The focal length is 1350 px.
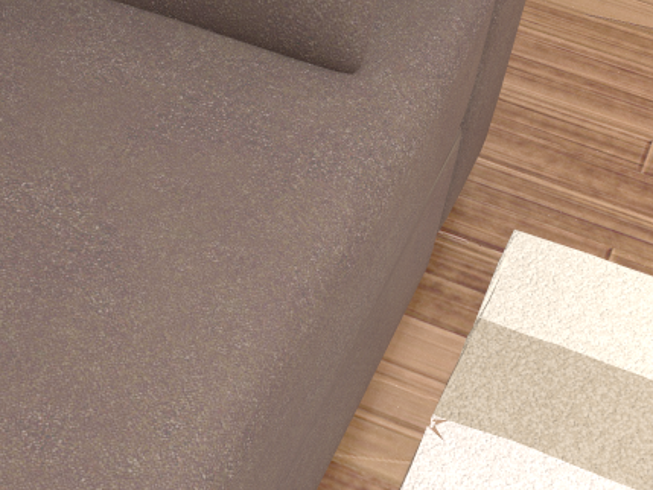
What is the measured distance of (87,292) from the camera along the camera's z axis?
0.99 metres

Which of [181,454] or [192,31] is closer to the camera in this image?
[181,454]

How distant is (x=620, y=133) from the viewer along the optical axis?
2087 millimetres

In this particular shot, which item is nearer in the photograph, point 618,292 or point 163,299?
point 163,299

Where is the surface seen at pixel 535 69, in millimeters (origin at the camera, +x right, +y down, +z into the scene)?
(330, -278, 2173)

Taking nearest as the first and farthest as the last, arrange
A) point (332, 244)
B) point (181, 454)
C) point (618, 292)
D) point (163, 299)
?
point (181, 454) < point (163, 299) < point (332, 244) < point (618, 292)

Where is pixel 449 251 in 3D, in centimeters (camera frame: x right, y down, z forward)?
(17, 1, 187)

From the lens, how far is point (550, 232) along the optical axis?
1.92 metres

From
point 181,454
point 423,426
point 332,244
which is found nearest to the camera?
point 181,454

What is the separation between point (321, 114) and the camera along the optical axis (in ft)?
3.87

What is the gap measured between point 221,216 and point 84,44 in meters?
0.22

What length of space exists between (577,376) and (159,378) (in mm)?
890

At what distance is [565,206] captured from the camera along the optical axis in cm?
196

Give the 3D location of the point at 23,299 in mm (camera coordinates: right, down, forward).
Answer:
(-222, 40, 979)

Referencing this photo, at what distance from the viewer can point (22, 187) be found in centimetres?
105

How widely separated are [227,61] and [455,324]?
68 cm

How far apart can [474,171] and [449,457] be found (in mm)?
518

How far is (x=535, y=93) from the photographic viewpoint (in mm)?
2131

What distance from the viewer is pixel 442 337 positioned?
5.77ft

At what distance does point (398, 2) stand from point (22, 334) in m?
0.55

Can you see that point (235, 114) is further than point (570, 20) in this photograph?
No

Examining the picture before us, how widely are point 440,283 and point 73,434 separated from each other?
969 millimetres

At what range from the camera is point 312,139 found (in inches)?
45.5
